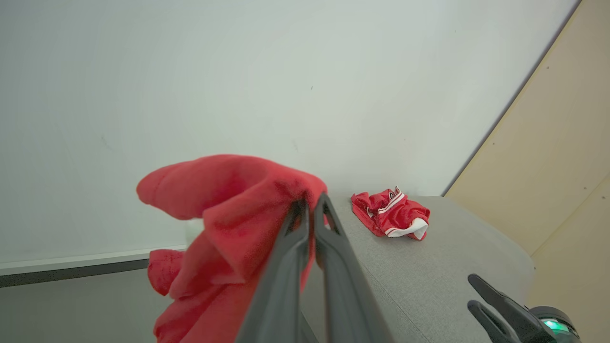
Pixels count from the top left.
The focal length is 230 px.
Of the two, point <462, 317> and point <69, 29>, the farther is point <462, 317>.
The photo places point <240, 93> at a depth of 51.9 cm.
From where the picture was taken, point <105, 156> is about 44.5 cm away.
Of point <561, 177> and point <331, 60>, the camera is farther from point <561, 177>.
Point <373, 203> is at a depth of 65.0 cm.
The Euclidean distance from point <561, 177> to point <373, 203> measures 131.2 cm.
